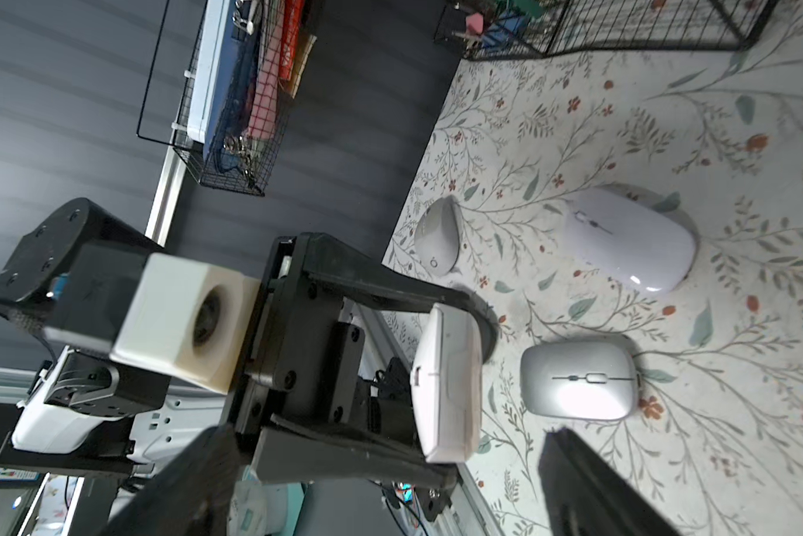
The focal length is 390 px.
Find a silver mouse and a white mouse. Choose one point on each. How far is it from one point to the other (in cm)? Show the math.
Silver mouse: at (578, 375), depth ≈ 31.3 cm
White mouse: at (616, 234), depth ≈ 31.3 cm
Difference across the image ≈ 10.9 cm
Depth difference = 31.3 - 31.3 = 0.0 cm
Distance = √(difference across the image² + depth difference²) = √(10.9² + 0.0²) = 10.9 cm
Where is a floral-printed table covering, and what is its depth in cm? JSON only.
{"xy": [796, 147], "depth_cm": 24.7}
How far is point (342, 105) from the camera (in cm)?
65.9
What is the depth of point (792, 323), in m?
0.230
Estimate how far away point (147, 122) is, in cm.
57.2
